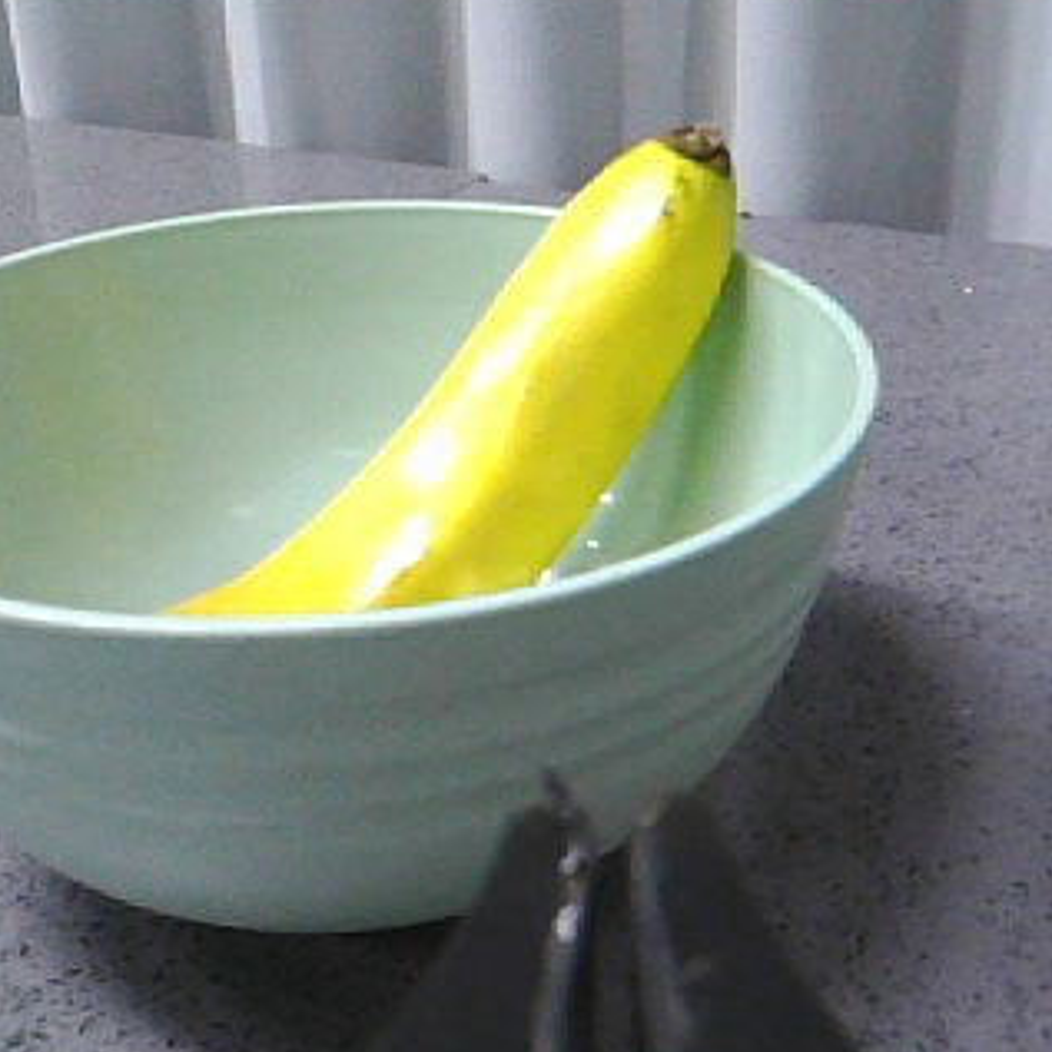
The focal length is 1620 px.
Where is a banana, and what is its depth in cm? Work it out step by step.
Location: (486, 482)
Edges: (443, 370), (589, 514)
Apparent size = sqrt((589 - 443)^2 + (514 - 370)^2) = 205 px
Physical size ≈ 4.3 cm
Depth = focal length * physical size / apparent size = 1620 * 4.3 / 205 = 34.0 cm
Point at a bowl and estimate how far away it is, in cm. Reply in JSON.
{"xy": [81, 426], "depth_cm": 36.7}
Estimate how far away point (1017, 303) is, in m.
0.607
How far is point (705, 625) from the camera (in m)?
0.240
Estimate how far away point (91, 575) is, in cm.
36.2
